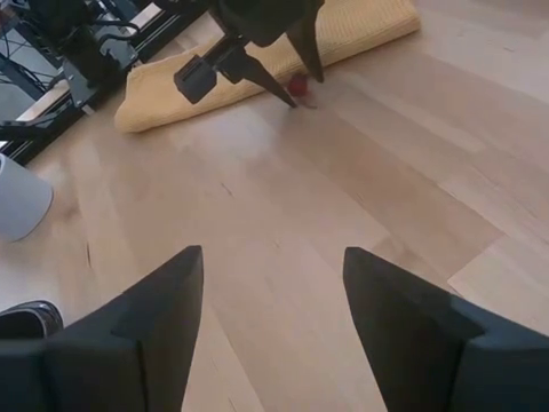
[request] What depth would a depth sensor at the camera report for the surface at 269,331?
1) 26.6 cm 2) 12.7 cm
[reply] 1
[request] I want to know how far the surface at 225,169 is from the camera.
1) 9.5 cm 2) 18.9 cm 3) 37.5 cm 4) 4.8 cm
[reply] 3
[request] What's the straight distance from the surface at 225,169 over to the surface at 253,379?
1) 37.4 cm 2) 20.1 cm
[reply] 2
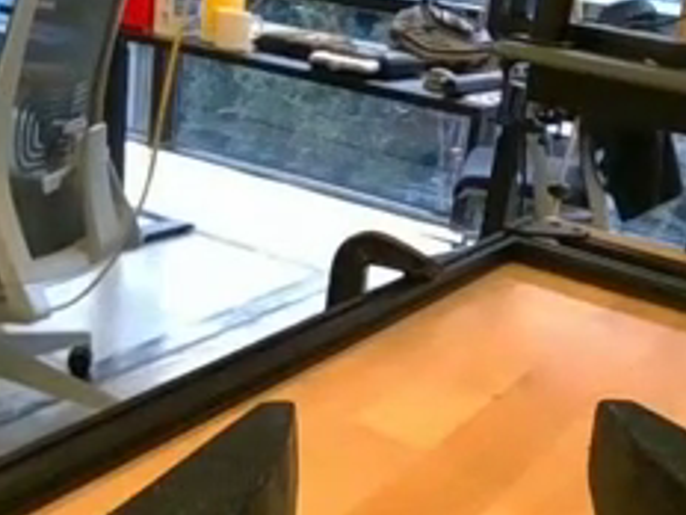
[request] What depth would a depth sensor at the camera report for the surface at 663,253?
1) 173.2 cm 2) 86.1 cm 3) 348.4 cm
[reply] 2
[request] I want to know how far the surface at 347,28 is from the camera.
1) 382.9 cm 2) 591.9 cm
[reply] 1
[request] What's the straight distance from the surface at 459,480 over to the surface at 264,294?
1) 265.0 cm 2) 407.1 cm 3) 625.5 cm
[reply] 1
